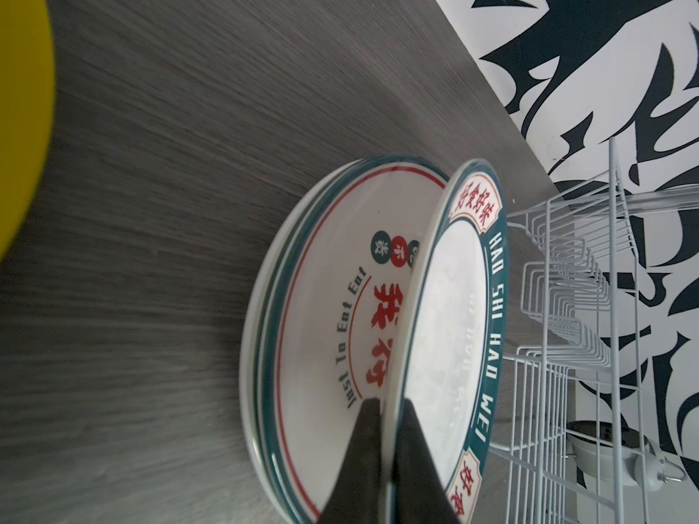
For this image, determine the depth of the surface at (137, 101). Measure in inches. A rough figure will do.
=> 5 inches
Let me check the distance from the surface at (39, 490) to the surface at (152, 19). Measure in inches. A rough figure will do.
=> 6 inches
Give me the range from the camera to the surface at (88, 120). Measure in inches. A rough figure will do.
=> 4 inches
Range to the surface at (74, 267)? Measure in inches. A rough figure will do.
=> 4 inches
